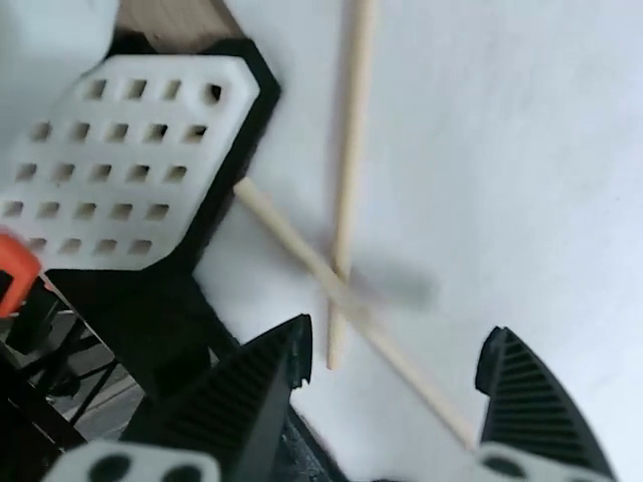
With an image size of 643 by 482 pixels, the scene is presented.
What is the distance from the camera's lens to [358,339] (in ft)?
0.527

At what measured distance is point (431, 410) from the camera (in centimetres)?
17.8

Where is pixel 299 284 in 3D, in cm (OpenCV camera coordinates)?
(-0.5, 1.7, 15.0)

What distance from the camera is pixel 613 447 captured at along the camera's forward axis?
0.188 metres

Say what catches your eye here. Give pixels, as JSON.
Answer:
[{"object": "white perforated plate", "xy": [126, 171]}]

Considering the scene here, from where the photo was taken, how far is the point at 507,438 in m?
0.079

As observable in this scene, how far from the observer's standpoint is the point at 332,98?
119 mm

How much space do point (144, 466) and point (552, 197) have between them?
119 mm

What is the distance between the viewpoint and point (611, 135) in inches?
4.73

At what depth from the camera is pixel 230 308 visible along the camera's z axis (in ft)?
0.508

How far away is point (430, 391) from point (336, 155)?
10.1 cm

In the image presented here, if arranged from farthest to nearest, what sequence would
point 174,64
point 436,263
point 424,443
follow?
point 424,443, point 436,263, point 174,64

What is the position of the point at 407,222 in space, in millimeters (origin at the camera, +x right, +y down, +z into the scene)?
(27, -4, 135)

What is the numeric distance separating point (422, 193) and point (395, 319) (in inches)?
1.92

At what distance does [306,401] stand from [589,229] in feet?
0.375

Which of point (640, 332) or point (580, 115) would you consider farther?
point (640, 332)

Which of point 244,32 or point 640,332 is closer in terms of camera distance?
point 244,32

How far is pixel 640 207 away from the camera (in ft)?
0.429
